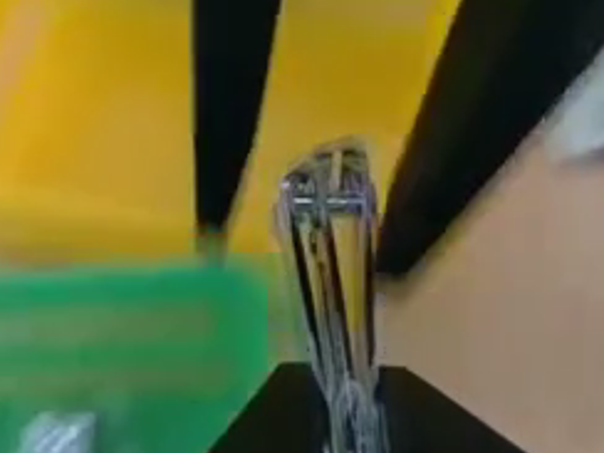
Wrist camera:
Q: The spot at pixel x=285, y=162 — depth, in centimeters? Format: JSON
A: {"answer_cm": 23.4}
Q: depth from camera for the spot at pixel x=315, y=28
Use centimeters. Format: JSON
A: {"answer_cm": 25.5}
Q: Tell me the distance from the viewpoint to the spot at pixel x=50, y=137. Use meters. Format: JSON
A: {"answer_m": 0.246}
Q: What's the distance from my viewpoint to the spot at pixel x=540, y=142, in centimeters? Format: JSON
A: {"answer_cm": 23.2}
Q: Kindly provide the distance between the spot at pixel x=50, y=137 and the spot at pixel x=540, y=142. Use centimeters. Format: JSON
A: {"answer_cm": 14.6}
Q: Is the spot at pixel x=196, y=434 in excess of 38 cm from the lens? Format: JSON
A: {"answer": false}
